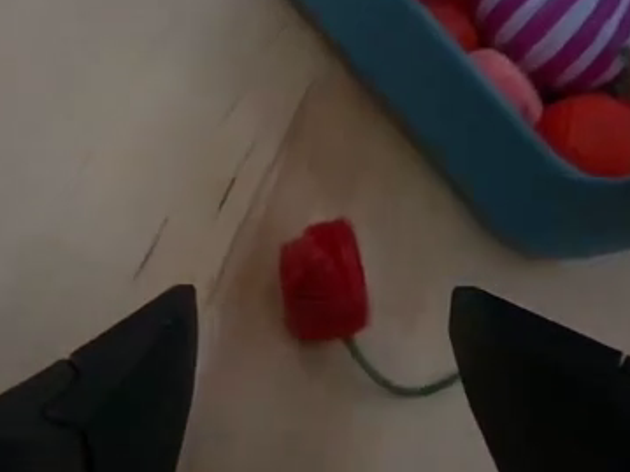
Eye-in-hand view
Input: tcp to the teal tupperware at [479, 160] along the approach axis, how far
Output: ~0.034 meters.
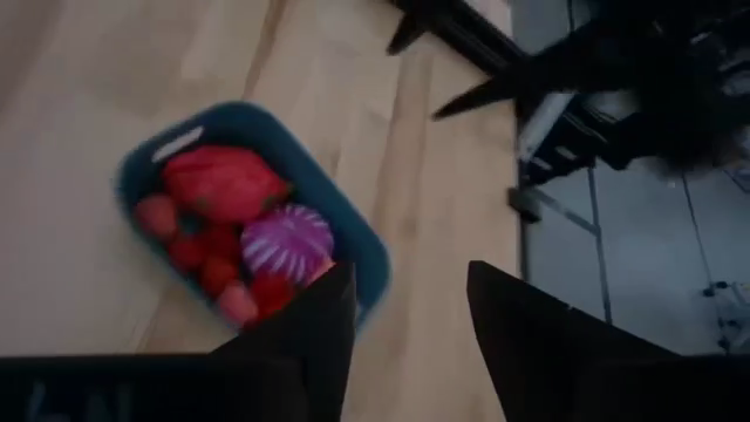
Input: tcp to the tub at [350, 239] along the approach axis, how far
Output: ~0.148 meters.
